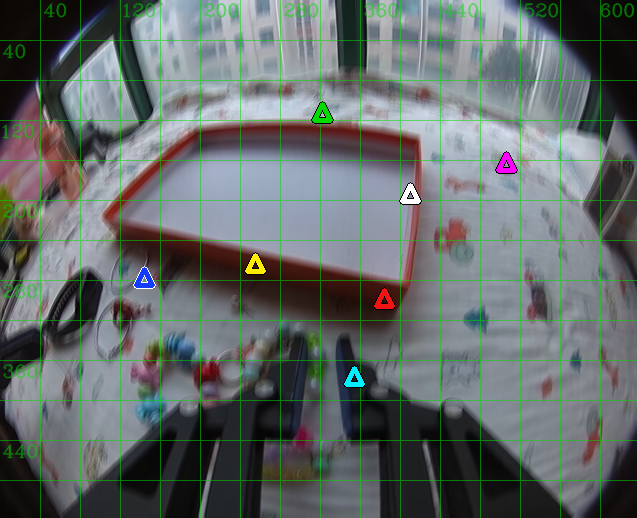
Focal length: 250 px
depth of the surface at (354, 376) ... 87 mm
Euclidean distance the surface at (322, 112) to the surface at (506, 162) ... 287 mm
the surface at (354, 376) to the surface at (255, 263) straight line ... 88 mm
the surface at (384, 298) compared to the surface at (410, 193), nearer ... the surface at (384, 298)
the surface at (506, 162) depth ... 239 mm
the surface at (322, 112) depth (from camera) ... 324 mm
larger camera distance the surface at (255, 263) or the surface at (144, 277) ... the surface at (144, 277)
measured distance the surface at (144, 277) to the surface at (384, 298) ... 187 mm
